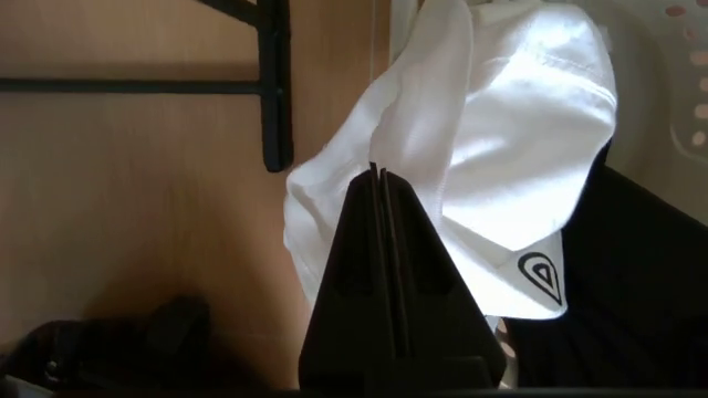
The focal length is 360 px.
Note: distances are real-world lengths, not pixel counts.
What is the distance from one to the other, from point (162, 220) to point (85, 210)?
5.54 inches

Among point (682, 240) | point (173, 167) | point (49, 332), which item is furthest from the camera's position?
point (173, 167)

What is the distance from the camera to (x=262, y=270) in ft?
2.041

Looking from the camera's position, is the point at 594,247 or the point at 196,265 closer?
the point at 594,247

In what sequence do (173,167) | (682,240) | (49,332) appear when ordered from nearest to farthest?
(682,240) → (49,332) → (173,167)

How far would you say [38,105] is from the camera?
0.568 m

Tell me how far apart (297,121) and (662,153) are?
489mm

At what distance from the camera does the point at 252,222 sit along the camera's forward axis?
596mm

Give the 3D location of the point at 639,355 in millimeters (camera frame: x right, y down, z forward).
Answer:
(193, 105, 238)

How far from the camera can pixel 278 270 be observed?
0.619 metres

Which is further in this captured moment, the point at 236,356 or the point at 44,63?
the point at 236,356

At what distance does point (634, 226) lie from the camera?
0.988 ft

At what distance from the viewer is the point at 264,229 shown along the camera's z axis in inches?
23.53

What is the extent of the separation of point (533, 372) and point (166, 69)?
0.592 meters

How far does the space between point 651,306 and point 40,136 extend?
0.824 m

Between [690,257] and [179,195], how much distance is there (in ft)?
2.089

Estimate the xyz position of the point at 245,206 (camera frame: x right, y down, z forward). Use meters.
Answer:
(-0.178, 0.011, 0.589)

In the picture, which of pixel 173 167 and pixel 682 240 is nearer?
pixel 682 240

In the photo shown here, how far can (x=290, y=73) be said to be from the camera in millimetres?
520

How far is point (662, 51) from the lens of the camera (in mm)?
419

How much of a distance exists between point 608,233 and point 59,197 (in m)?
0.797

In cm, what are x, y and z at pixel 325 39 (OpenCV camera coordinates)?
(-3.9, -22.7, 50.4)

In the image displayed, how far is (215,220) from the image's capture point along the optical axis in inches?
23.78
